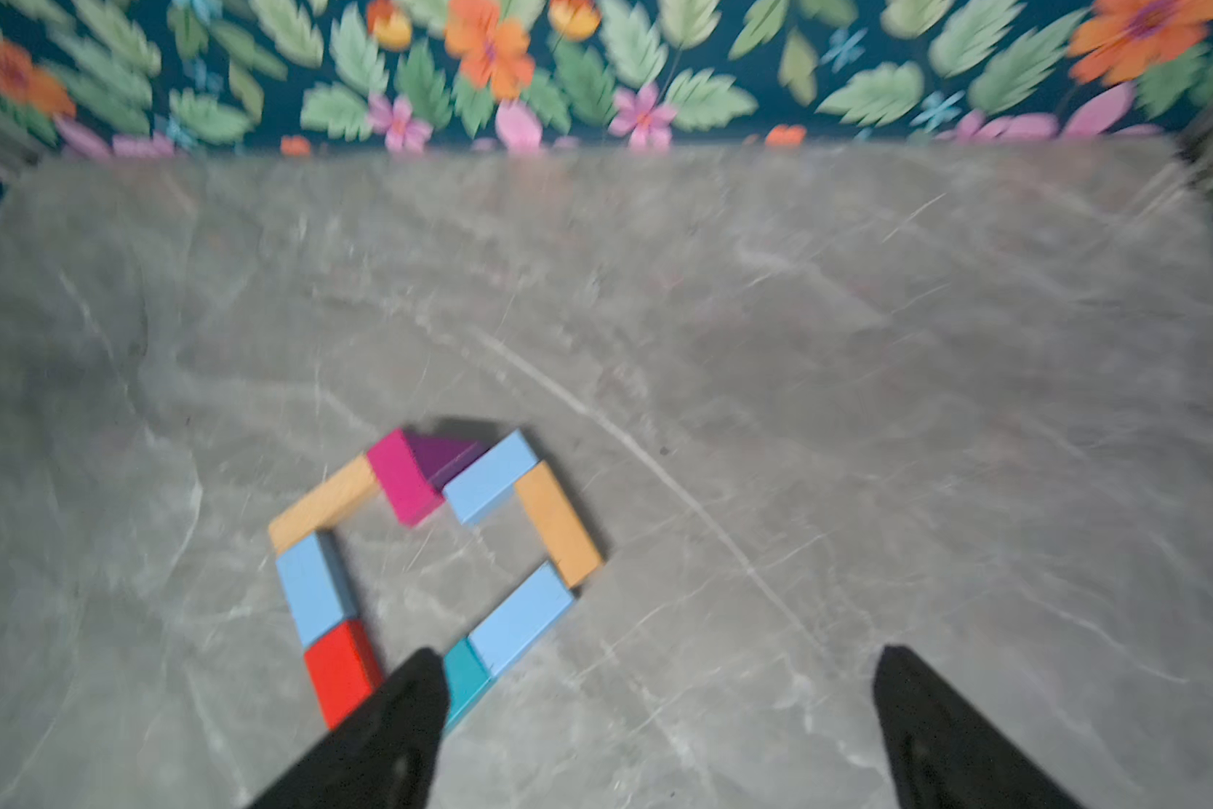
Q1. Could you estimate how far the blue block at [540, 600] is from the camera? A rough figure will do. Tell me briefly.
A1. Its depth is about 30 cm.

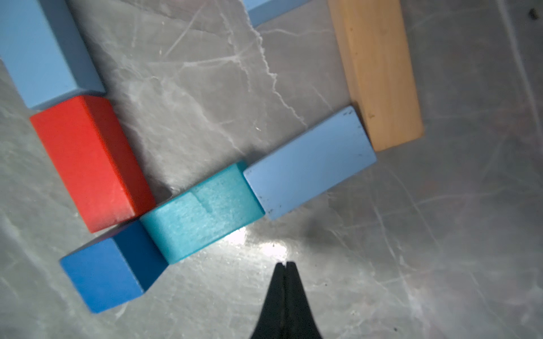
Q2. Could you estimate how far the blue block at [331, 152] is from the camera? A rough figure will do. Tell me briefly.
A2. Its depth is about 9 cm.

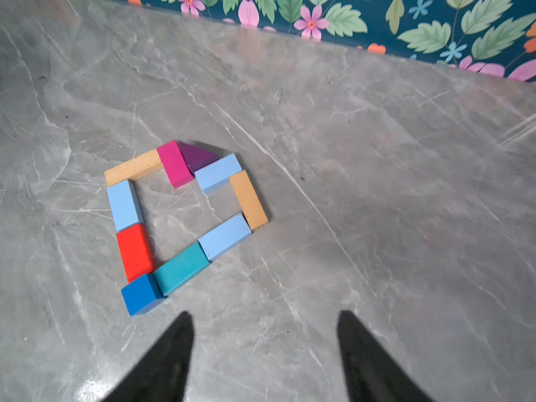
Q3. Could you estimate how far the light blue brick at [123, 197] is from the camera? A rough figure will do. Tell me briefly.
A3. Its depth is about 30 cm.

